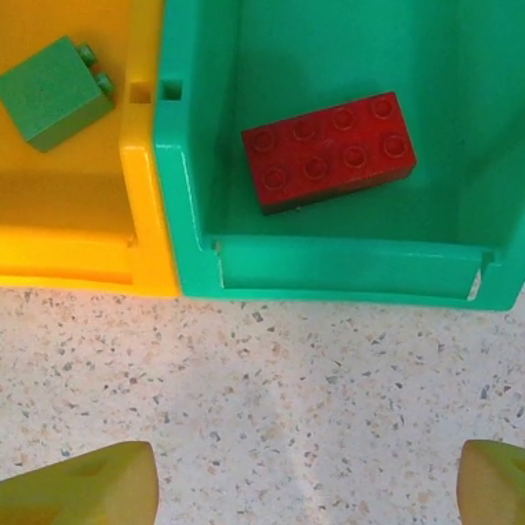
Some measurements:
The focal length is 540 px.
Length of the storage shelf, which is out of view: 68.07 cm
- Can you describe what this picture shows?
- Seen from above, a yellow bin holding a green toy brick sits beside a green bin holding a red toy brick on a pale speckled surface, with two yellowish gripper fingers at the bottom edge.
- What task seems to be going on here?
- A gripper seems to be sorting toy bricks into bins or picking them out.
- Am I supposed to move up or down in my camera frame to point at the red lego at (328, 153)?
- Up
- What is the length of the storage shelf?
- The storage shelf is 68.07 cm long.
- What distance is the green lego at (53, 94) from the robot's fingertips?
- 19.7 centimeters
